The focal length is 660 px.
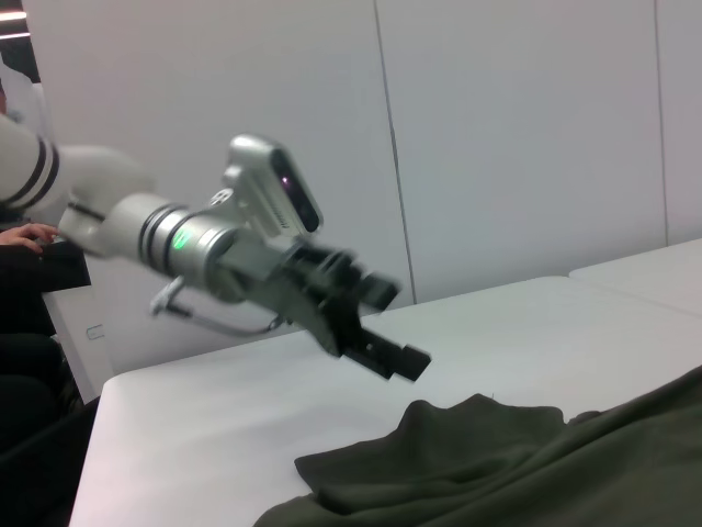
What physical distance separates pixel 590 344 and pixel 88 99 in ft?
2.050

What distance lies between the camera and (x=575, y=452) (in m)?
0.426

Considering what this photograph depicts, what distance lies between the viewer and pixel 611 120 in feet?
3.151

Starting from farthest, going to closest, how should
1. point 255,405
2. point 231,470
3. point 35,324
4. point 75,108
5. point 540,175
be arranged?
1. point 35,324
2. point 540,175
3. point 75,108
4. point 255,405
5. point 231,470

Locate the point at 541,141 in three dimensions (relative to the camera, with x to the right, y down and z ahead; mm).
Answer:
(259, -177, 944)

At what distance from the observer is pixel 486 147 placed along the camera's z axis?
0.927 metres

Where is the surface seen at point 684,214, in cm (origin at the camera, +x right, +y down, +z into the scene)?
(49.6, -7.8, 101.7)

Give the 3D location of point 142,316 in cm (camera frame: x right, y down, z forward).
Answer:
(-27.6, 6.5, 85.6)

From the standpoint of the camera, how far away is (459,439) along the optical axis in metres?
0.500

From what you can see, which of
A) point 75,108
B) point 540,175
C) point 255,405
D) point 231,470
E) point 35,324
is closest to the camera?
point 231,470

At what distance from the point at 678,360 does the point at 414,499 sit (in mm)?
308

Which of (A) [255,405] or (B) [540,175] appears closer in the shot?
(A) [255,405]

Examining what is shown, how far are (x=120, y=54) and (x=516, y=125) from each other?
1.715ft

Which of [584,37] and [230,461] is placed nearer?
[230,461]

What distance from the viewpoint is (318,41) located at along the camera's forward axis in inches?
33.26

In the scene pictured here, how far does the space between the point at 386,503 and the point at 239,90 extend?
0.583m

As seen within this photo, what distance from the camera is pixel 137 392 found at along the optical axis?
0.743m

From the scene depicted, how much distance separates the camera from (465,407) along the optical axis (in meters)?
0.548

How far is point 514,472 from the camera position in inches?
16.35

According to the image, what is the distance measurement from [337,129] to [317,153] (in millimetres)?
41

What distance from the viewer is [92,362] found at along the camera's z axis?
1.641 meters

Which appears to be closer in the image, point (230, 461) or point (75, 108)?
point (230, 461)

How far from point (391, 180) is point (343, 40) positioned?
19.1cm
